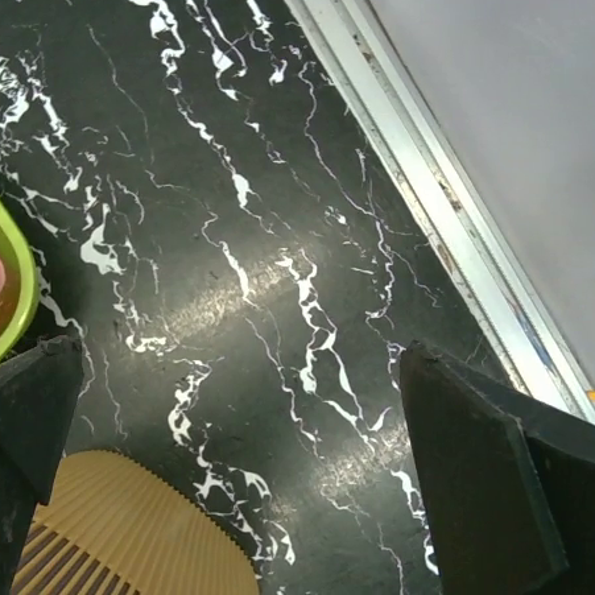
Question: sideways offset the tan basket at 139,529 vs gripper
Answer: My estimate is 2.7 inches to the left.

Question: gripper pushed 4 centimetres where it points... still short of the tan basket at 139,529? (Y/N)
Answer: N

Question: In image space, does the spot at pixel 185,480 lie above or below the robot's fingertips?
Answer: The spot at pixel 185,480 appears below the robot's fingertips in the picture.

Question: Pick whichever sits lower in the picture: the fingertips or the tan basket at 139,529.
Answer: The tan basket at 139,529 is lower in the picture.

